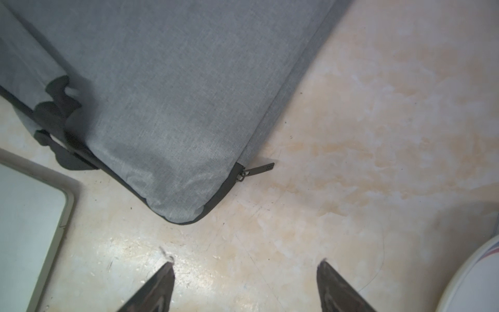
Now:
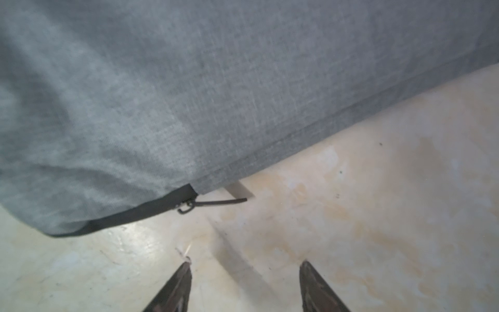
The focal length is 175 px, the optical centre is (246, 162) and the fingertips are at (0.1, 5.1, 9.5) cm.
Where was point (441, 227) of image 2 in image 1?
[369, 119]
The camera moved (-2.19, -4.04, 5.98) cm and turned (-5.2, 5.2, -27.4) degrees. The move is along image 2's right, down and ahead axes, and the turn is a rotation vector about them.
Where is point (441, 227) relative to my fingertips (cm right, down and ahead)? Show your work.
In image 1: (369, 119)
Lens distortion: small
With the camera's turn undone = (369, 119) rotated by (5.2, -5.2, 27.4) degrees = (357, 161)
Shift in x = 357 - 441 = -84 px
Pixels from centre = 357 - 246 = 111 px
Depth = (focal length * move right - pixels from centre * move ahead) / shift = (175 * (-2.19) - 111 * 5.98) / (-84) = (-383.25 - 663.78) / (-84) = -1047.03 / (-84) = 12.5 cm
Right of the camera ~ 14.0 cm
Down from the camera ~ 4.3 cm
From the fingertips = (right, down, depth) - fingertips = (14.0, 4.3, 12.5) - (0.1, 5.1, 9.5) = (13.9, -0.8, 3.0) cm
Would the fingertips close on that exact spot? no
